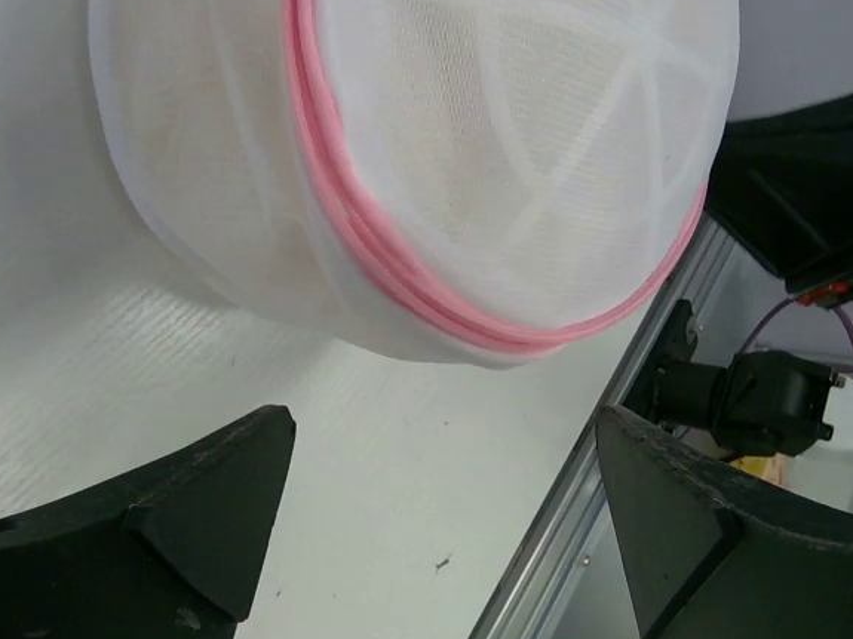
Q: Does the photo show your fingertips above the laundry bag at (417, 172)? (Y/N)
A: N
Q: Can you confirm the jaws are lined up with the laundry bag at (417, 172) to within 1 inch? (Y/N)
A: N
